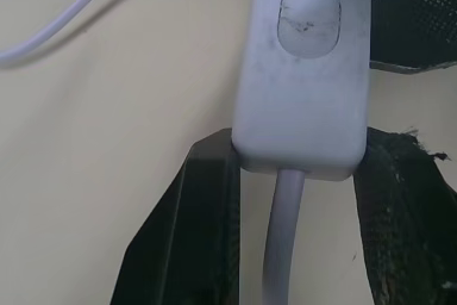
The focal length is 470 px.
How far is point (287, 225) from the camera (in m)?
0.087
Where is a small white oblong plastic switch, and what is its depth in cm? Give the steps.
Location: (300, 120)
Opposite edges: (247, 44), (367, 57)
Apparent span = √((367 - 247)² + (57 - 44)²) = 121 px
Physical span ≈ 2.3 cm
Distance = focal length × physical span / apparent span = 470 × 2.3 / 121 = 8.9 cm
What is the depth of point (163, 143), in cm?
19.2
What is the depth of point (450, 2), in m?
0.139
